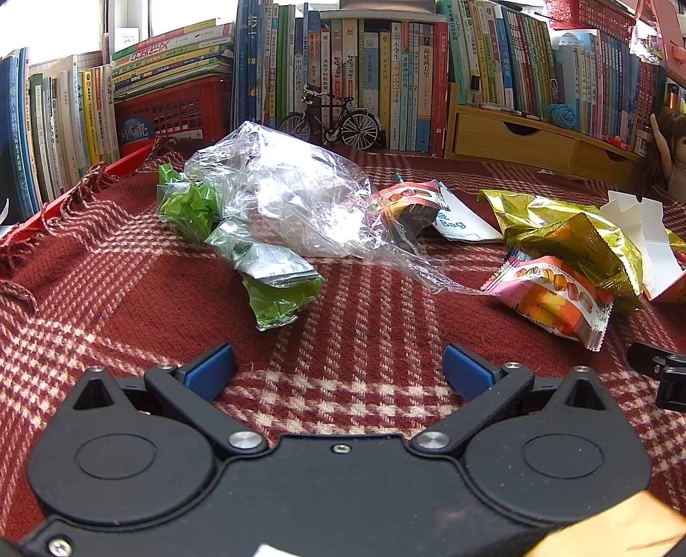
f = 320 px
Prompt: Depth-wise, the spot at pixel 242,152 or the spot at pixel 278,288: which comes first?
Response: the spot at pixel 278,288

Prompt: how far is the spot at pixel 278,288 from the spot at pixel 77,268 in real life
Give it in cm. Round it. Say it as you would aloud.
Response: twenty-one centimetres

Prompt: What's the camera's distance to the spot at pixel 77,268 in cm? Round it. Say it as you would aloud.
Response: twenty-one centimetres

